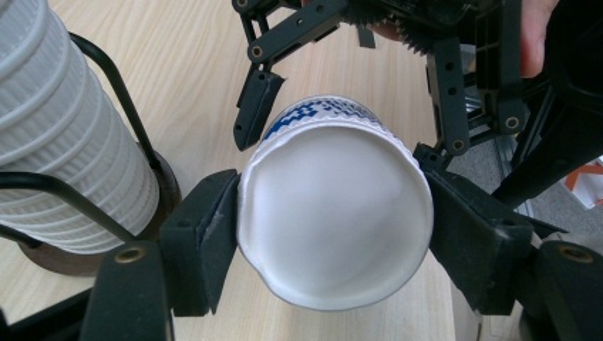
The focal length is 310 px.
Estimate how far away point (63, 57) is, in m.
0.113
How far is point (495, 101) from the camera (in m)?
0.125
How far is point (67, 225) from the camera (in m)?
0.161
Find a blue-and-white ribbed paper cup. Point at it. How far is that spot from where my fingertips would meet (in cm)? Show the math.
Where the fingertips would meet: at (330, 188), depth ≈ 11.2 cm
Blue-and-white ribbed paper cup: at (333, 232), depth ≈ 8.7 cm
Ahead = object depth − fingertip depth = 8.7 − 11.2 = -2.5 cm
Right of the fingertips ≈ -0.1 cm
Down from the fingertips ≈ 1.1 cm
Straight-line distance = √(ahead² + right² + down²) = √((-2.5)² + (-0.1)² + 1.1²) = 2.7 cm
